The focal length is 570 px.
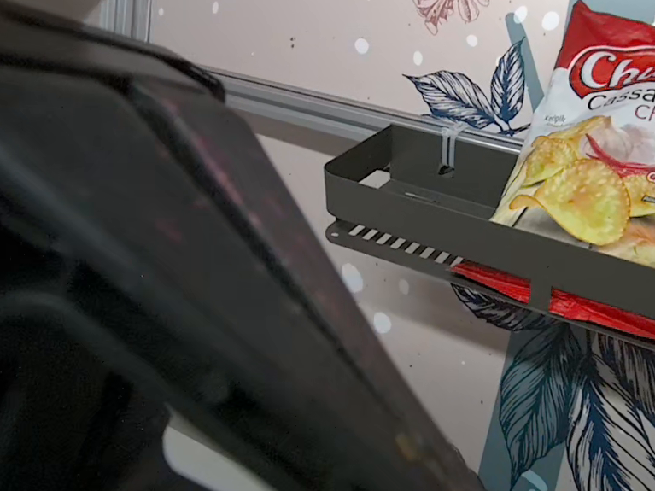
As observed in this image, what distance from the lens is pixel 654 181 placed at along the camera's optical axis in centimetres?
37.5

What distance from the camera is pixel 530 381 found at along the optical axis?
58.6cm

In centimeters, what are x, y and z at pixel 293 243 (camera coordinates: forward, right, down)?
(7.7, -0.3, 0.0)

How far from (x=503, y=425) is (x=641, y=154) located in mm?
334

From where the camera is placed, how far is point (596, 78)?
454 mm

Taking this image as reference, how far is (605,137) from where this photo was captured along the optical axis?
1.318ft

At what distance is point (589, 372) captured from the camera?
1.800 ft

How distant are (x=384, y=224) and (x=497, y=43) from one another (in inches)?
9.31

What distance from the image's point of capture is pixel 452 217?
41.9cm

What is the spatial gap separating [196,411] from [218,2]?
0.742m

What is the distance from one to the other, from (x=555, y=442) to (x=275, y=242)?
594 millimetres

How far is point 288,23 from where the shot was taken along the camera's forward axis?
689 mm

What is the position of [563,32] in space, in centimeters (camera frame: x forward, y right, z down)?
(51.9, 23.0, -19.4)

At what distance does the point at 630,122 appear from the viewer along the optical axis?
0.398 metres

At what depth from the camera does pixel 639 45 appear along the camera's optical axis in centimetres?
44.8

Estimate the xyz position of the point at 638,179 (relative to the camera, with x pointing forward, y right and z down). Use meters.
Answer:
(0.379, 0.227, -0.045)
